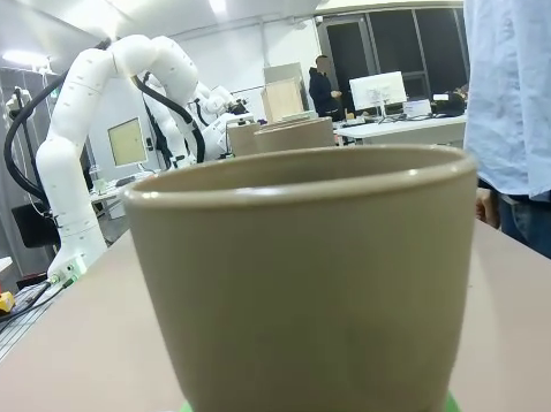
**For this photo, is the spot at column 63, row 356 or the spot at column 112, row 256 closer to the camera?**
the spot at column 63, row 356

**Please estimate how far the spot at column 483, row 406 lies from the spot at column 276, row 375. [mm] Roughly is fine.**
165 mm

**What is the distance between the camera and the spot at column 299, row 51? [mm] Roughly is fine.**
5386 mm

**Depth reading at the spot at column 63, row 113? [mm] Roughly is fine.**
902 mm

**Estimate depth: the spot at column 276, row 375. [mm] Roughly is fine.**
65 mm

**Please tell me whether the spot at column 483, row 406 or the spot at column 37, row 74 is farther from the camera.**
the spot at column 37, row 74

